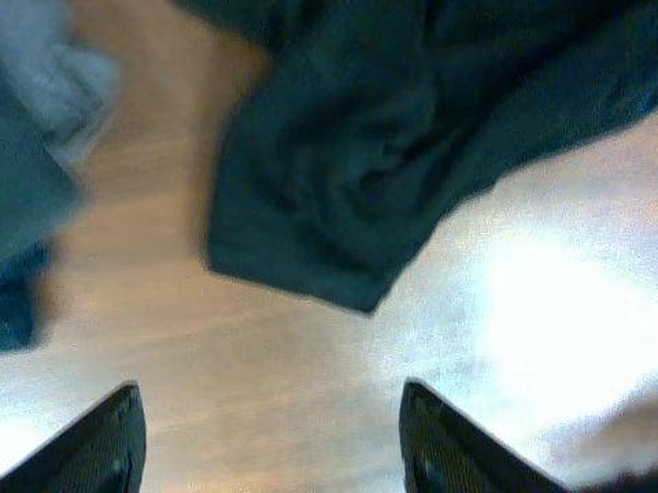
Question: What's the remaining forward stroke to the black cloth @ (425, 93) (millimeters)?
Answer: roughly 219mm

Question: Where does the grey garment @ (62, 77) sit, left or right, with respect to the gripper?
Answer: left

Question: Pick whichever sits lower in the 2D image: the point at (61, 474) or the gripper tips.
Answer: the point at (61, 474)

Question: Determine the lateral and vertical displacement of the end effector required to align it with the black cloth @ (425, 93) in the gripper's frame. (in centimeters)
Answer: right by 9.3cm and up by 3.7cm

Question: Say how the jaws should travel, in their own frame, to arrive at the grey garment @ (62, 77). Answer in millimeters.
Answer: left by 123mm, up by 48mm and forward by 202mm

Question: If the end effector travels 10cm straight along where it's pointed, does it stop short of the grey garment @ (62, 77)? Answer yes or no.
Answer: yes

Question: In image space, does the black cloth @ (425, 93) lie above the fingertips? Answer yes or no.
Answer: yes

